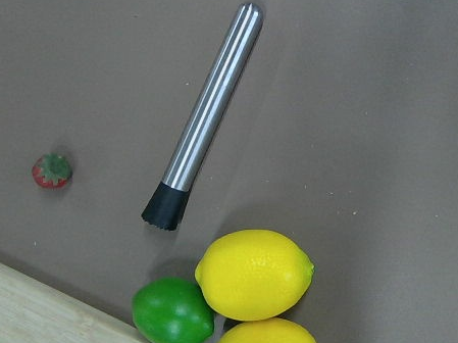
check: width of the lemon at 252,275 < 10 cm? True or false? True.
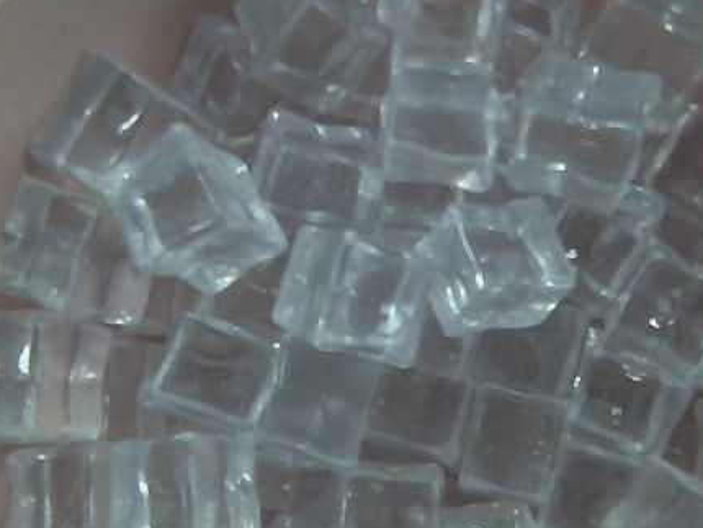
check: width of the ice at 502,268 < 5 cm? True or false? True.
